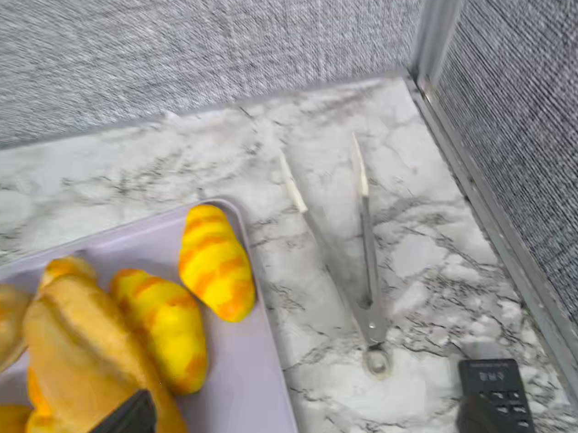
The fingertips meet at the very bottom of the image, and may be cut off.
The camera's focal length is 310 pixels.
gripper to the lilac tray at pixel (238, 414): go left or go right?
Left.
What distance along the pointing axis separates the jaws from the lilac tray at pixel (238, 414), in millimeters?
102 millimeters.
